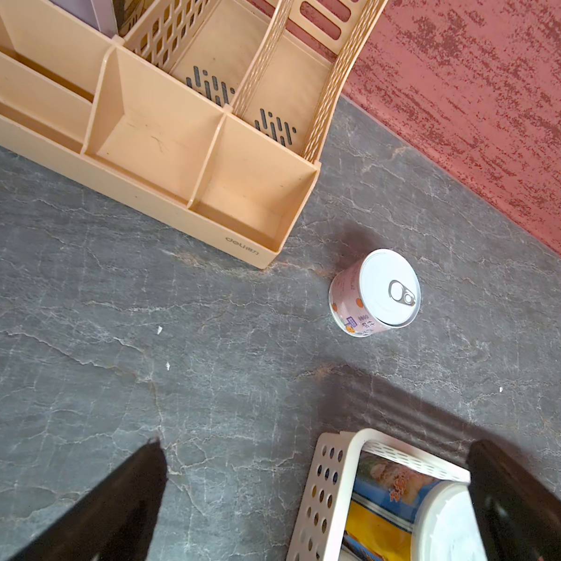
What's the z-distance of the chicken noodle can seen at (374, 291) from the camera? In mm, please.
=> Estimated at 302 millimetres.
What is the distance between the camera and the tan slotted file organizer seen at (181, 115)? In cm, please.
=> Roughly 24.9 centimetres.
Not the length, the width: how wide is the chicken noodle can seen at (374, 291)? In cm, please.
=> Approximately 9.4 centimetres.
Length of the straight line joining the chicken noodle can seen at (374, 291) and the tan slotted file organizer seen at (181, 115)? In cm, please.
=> 21.6 centimetres
